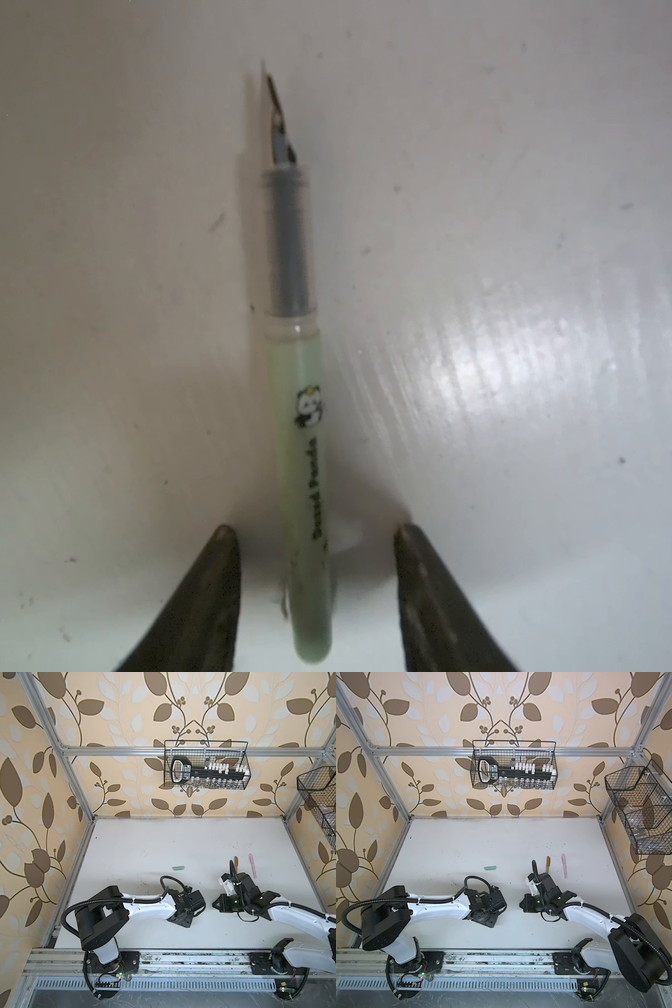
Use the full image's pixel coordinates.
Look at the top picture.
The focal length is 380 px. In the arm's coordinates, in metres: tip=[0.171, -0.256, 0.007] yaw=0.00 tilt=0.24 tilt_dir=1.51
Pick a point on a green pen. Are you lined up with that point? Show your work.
Green pen: pixel (295, 360)
Spot straight below the gripper: (317, 551)
Gap right in the image ≈ -0.005 m
Gap up in the image ≈ 0.048 m
Image right, in the arm's axes = (cos(yaw), sin(yaw)) = (cos(0.00), sin(0.00)) = (1.000, 0.000)
Image up, in the arm's axes = (-sin(yaw), cos(yaw)) = (0.000, 1.000)
Move = gap right × image right + gap up × image up = -0.005 × (1.000, 0.000) + 0.048 × (0.000, 1.000) = (-0.005, 0.048) m
Goal = tip + move = (0.171, -0.256) + (-0.005, 0.048) = (0.166, -0.208) m
Length of the move = √((-0.005)² + 0.048²) = 0.048 m
Lined up (within 0.02 m)? 0.048 ≥ 0.02, so no
